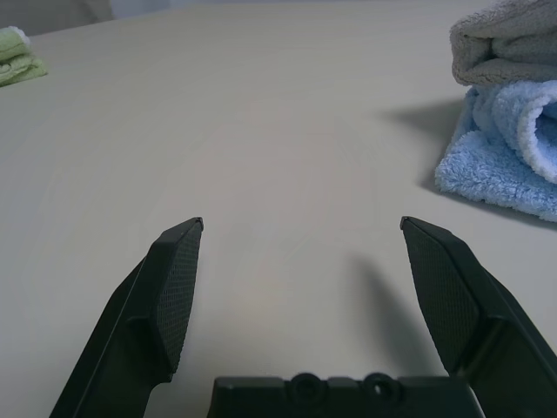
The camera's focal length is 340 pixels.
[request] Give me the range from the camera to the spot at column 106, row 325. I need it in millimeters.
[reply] Around 77 mm.
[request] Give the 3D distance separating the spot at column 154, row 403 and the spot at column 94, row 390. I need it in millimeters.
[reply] Estimated: 76 mm.
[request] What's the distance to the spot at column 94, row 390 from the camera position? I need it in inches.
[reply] Approximately 2.5 in.
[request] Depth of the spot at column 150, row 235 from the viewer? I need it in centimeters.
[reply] That's 20.2 cm.
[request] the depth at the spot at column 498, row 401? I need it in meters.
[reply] I'd estimate 0.078 m.
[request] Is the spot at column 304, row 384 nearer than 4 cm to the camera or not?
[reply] no
